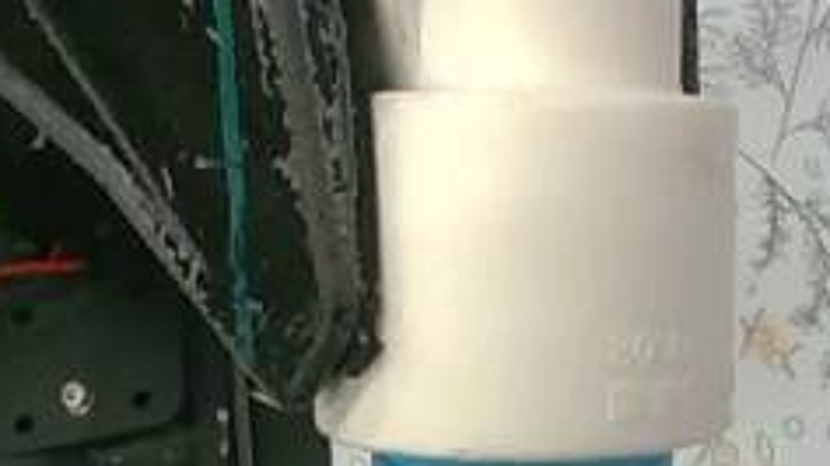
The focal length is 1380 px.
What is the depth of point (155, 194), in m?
0.11
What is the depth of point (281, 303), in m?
0.11
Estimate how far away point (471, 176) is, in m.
0.11
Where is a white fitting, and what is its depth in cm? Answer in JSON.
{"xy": [551, 173], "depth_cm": 10.6}
